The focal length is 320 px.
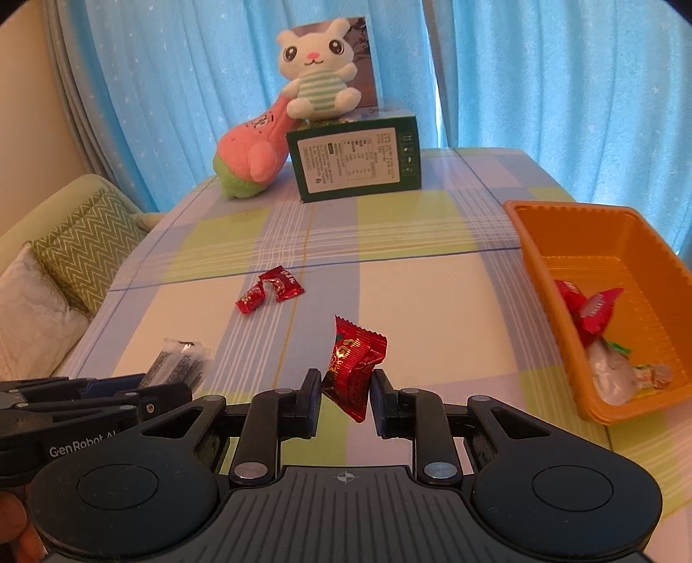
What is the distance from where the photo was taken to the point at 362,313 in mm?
331

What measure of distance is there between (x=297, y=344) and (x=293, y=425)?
22.7cm

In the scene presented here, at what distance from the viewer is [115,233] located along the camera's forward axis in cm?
96.8

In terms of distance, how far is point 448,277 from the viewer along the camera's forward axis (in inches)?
13.69

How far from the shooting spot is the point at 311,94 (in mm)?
429

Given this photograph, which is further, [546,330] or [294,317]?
[294,317]

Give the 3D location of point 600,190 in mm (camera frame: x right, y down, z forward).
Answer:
(690, -294, 631)

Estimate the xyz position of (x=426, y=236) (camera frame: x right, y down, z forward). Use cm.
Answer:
(10.7, -8.3, 40.8)

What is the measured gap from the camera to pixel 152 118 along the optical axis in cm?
93.3

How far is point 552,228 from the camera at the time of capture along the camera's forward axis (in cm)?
32.5

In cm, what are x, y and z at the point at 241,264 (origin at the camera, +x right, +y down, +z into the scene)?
(-14.0, -4.8, 42.8)

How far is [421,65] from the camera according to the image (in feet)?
1.82

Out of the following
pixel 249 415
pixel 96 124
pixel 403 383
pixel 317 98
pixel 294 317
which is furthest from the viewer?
pixel 96 124

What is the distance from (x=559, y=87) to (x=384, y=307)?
2.308 ft

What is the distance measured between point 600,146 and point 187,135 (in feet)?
4.15

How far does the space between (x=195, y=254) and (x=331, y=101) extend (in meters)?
0.32

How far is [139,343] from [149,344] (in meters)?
0.02

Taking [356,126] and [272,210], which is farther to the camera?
[272,210]

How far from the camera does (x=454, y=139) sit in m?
0.68

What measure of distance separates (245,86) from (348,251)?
676 mm

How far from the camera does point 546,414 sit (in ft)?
0.70

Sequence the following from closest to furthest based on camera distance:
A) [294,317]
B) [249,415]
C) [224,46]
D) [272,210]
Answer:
[249,415]
[294,317]
[272,210]
[224,46]

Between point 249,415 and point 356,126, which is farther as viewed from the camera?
point 356,126
